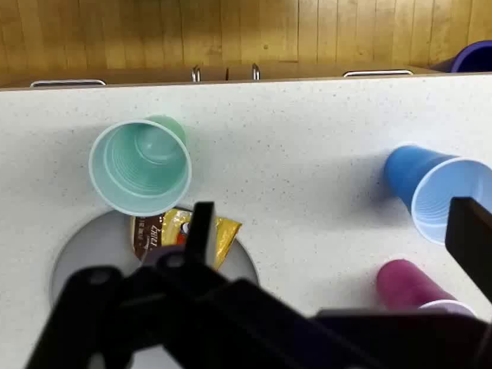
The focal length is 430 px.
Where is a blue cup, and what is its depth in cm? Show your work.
Pixel: (463, 176)
Opposite edges: (407, 207), (478, 161)
Span in the image = sqrt((478 - 407)^2 + (207 - 161)^2) = 85 px
Physical span ≈ 8.5 cm
Depth = focal length * physical span / span in the image = 430 * 8.5 / 85 = 43.0 cm
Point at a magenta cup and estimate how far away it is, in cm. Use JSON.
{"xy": [408, 290], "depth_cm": 48.7}
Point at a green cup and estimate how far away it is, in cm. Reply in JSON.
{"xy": [140, 162], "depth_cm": 49.6}
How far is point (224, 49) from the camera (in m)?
1.316
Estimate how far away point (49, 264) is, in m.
0.544
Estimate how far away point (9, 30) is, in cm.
126.8
